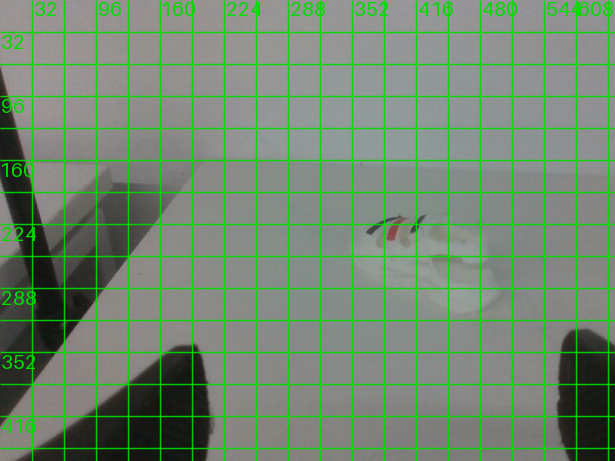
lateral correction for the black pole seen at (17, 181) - 0.243 metres to the left
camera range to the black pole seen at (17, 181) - 0.398 metres
